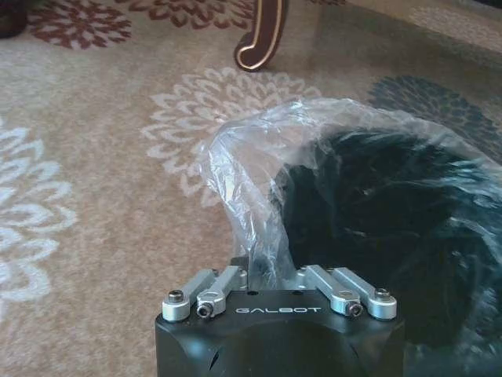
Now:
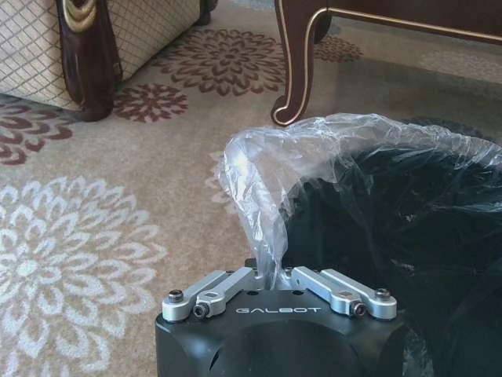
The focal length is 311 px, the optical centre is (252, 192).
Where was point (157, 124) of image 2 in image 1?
[87, 52]
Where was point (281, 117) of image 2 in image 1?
[247, 59]
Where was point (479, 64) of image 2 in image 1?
[471, 26]
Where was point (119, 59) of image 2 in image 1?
out of view
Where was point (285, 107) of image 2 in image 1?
[252, 46]
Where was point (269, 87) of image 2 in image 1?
[236, 23]
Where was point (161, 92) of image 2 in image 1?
[97, 12]
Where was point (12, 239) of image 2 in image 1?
out of view
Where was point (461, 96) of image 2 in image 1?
[450, 58]
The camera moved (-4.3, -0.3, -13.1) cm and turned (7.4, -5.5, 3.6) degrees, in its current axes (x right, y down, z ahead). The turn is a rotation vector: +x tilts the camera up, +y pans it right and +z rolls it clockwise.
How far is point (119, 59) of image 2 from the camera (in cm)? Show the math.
In image 1: out of view, so can't triangulate
Depth by eye ≈ 87.0 cm
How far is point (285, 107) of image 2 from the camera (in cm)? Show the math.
In image 1: (252, 46)
Lens distortion: small
Corrected for the turn = (252, 46) rotated by (-7.4, 5.5, -3.6) degrees = (274, 91)
Parallax in y = 91 − 107 = -16 px
Pixels from centre = 91 − 192 = -101 px
Depth = (focal length × move down − pixels from centre × move ahead) ÷ parallax = (311 × (-0.3) − (-101) × (-13.1)) ÷ (-16) = (-93.3 − 1323.1) ÷ (-16) = -1416.4 ÷ (-16) = 88.5 cm
